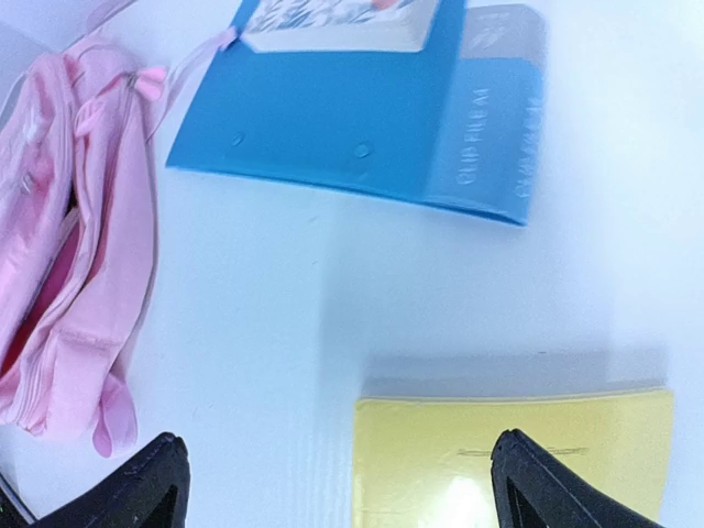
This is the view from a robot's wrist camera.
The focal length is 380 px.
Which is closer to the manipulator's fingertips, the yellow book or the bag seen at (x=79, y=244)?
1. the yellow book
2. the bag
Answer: 1
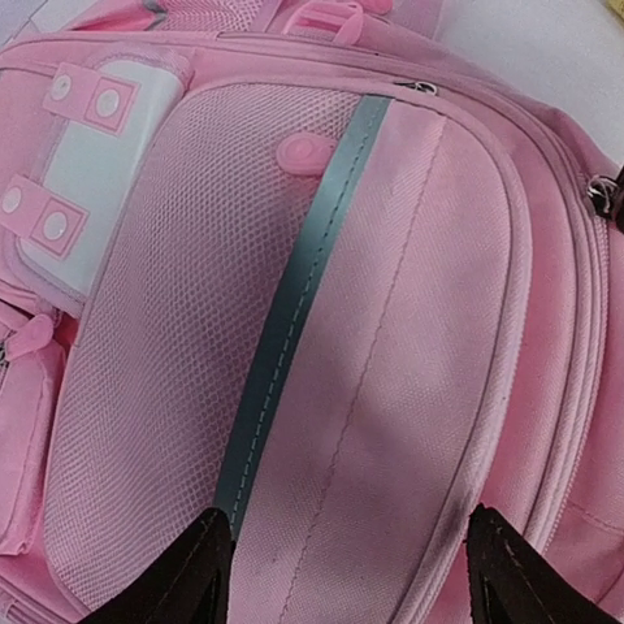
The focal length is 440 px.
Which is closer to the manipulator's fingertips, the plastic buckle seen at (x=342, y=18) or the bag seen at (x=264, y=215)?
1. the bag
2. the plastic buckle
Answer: 1
